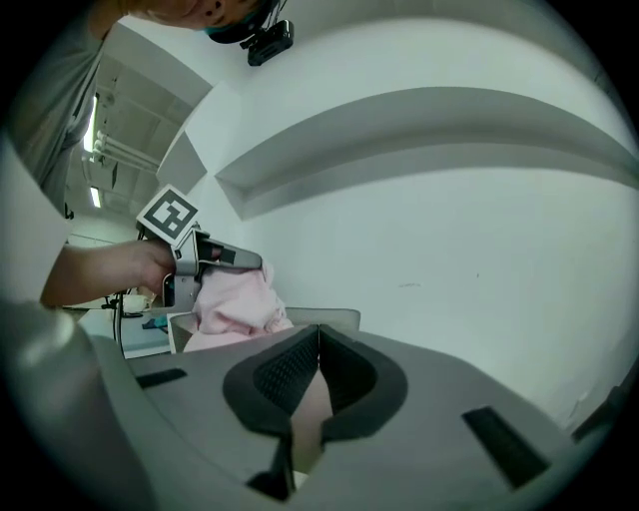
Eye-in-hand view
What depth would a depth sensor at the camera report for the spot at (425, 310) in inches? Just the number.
11.8
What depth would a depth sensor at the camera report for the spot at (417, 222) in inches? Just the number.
13.1
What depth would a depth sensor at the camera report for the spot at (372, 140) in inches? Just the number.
15.4
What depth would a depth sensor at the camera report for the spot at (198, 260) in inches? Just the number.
6.5
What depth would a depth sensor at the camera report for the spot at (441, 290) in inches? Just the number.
11.4
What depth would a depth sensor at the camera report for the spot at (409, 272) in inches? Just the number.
12.9
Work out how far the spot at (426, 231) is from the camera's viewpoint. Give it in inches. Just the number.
12.7
